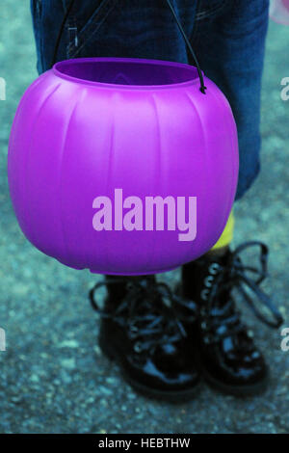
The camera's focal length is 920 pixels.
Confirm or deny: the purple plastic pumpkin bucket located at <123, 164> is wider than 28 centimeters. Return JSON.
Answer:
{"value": false}
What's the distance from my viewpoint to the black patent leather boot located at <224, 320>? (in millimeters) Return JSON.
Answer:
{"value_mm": 1122}
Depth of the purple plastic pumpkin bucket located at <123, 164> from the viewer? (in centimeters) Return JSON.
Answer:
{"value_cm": 79.5}
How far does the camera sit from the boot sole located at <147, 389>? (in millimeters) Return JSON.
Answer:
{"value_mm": 1098}
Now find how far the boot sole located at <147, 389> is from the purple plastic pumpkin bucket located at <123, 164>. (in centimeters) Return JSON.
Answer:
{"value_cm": 39.2}
